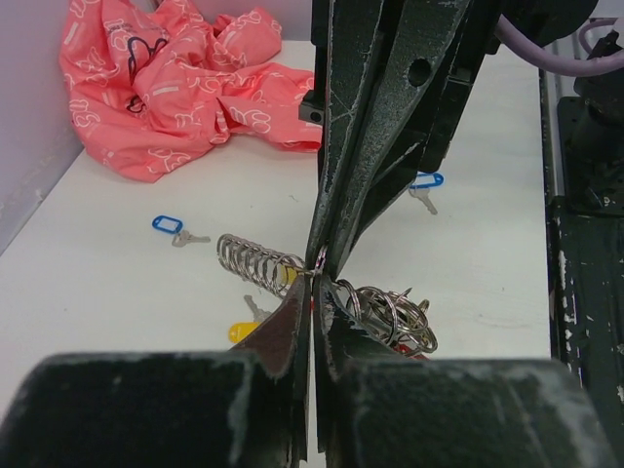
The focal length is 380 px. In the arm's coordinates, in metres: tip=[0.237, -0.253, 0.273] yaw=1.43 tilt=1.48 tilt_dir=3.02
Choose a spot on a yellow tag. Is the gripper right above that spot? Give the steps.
Yellow tag: at (239, 329)
Going straight down, the gripper lands at: (363, 404)
Offset right in the image: about -0.130 m
Offset up in the image: about 0.081 m
Image right, in the arm's axes = (cos(yaw), sin(yaw)) = (cos(1.43), sin(1.43)) = (0.140, 0.990)
Image up, in the arm's axes = (-sin(yaw), cos(yaw)) = (-0.990, 0.140)
Move = offset right * image right + offset up * image up = -0.130 * (0.140, 0.990) + 0.081 * (-0.990, 0.140) = (-0.098, -0.117) m
New position = tip + move = (0.237, -0.253) + (-0.098, -0.117) = (0.139, -0.370) m
Distance to move = sqrt((-0.098)^2 + (-0.117)^2) = 0.153 m
Lined up (within 0.02 m)? 0.153 >= 0.02, so no
